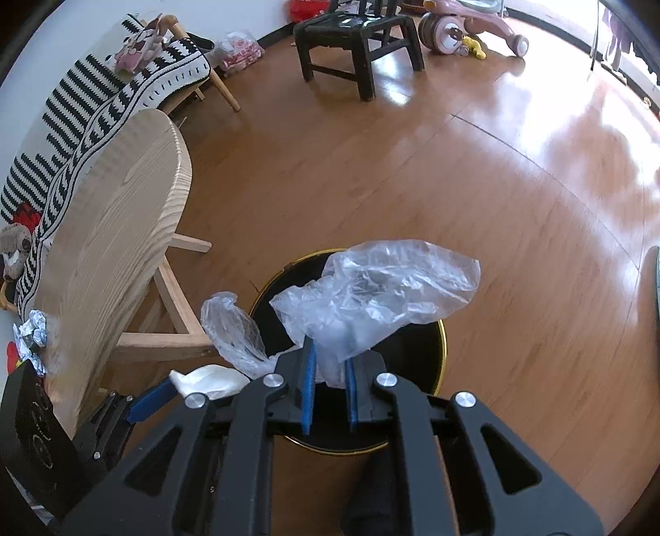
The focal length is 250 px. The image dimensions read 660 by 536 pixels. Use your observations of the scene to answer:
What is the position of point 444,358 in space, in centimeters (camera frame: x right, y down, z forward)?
(11.8, 9.1, 23.4)

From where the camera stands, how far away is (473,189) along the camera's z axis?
21.66 inches

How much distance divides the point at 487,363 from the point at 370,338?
483 millimetres

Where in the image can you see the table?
[111, 231]

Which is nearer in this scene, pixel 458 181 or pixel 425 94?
pixel 458 181

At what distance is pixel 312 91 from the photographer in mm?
874

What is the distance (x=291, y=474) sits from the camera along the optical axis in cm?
45.1

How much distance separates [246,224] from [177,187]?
57.1 centimetres

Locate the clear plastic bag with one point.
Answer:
[380, 297]

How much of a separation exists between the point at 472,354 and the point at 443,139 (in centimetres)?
59.0

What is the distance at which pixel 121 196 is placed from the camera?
0.619ft

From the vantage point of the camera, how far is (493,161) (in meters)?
0.56

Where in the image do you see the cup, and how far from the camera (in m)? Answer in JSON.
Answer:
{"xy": [206, 382], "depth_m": 0.121}

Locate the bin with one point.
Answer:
(429, 363)

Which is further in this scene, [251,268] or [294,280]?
[251,268]

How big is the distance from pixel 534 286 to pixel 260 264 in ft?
2.24

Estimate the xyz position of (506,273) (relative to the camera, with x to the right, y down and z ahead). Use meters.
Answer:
(0.393, 0.007, 0.468)

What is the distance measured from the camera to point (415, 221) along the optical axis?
0.57m

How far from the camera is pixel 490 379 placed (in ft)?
1.35

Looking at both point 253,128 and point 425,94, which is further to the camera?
point 253,128

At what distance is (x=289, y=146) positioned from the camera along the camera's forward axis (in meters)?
0.78
